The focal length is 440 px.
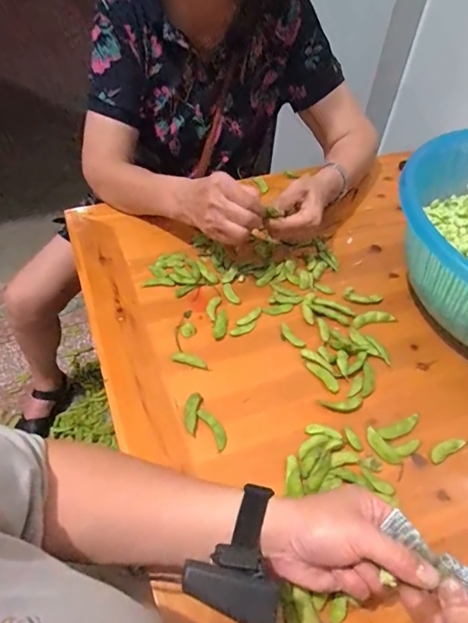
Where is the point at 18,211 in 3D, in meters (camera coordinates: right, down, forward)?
(-1.042, -0.484, 2.126)

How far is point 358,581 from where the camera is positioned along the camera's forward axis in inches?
13.08

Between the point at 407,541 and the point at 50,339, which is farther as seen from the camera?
the point at 50,339

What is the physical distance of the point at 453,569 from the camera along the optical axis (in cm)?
31.3

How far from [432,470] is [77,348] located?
125.0 centimetres

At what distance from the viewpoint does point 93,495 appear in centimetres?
34.7

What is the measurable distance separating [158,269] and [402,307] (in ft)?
1.155

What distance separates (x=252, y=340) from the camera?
0.569m

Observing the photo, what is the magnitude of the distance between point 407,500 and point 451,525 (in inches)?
1.72

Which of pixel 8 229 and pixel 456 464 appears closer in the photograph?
pixel 456 464

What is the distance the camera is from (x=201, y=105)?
795 mm

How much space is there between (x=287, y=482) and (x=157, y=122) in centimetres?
65.8

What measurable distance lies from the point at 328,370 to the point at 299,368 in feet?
0.116

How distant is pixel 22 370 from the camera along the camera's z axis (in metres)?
1.485

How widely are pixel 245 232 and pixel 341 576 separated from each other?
1.280 feet

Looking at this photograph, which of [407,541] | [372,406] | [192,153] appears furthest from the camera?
[192,153]

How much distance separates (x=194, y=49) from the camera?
2.417 feet

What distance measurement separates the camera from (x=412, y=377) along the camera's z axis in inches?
21.21

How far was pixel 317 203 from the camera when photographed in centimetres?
61.7

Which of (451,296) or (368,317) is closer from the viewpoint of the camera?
(451,296)

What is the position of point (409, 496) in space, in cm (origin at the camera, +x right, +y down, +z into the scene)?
(17.7, 18.7, 44.4)

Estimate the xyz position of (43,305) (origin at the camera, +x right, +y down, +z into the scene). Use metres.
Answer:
(-0.429, -0.012, 0.992)

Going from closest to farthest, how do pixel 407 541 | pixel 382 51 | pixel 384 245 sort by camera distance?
pixel 407 541
pixel 384 245
pixel 382 51
